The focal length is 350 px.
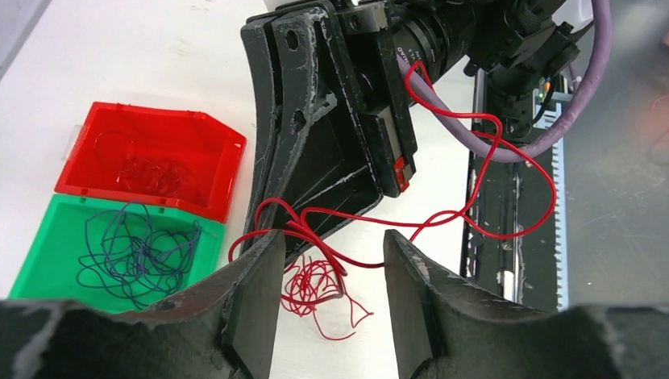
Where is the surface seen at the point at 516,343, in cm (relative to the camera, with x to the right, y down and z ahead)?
(2.4, 2.0, 4.5)

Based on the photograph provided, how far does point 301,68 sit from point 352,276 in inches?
13.01

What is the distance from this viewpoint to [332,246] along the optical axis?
445mm

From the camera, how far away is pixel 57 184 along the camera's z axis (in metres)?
0.383

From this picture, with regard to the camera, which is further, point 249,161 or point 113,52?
point 113,52

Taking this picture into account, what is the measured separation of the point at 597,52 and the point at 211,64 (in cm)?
50.3

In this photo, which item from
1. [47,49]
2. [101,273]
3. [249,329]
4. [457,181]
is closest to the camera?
[249,329]

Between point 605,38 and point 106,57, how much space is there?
627mm

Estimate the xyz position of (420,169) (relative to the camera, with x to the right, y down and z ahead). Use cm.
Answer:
(11.9, -2.8, 48.4)

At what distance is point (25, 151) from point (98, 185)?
15.7 cm

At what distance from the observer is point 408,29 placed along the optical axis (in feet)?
0.590

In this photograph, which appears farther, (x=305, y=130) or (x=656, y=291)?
(x=656, y=291)

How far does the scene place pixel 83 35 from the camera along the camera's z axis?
1.819ft

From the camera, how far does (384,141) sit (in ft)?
0.541

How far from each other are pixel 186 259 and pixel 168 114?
0.582 feet

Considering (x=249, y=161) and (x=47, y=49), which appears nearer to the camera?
(x=249, y=161)

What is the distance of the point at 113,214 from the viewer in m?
0.399

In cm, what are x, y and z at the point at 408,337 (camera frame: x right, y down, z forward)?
(2.1, 4.1, 9.7)

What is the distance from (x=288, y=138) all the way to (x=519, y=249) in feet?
1.307

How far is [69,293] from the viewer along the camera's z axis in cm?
38.4

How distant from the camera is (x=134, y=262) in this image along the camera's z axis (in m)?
0.424

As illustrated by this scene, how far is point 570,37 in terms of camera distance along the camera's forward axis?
1.259 feet

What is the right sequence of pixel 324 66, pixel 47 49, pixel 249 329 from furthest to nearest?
1. pixel 47 49
2. pixel 324 66
3. pixel 249 329
